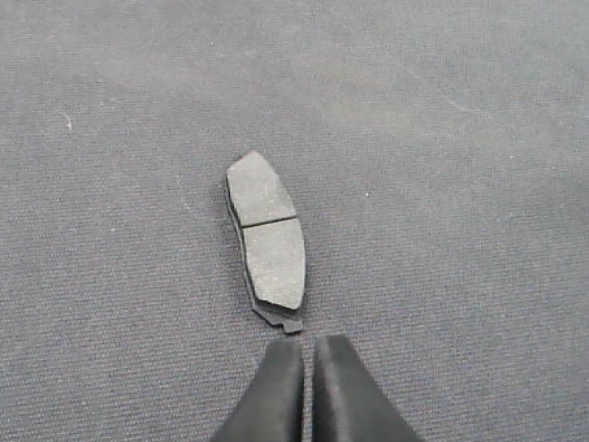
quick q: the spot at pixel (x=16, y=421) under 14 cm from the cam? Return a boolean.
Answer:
false
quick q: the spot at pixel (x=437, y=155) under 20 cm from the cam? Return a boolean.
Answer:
false
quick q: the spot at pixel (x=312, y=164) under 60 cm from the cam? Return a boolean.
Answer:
true
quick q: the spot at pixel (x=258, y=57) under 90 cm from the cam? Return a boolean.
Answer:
true
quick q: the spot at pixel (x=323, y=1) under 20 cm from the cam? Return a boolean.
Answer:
false
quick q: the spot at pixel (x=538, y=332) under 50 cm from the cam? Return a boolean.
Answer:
true
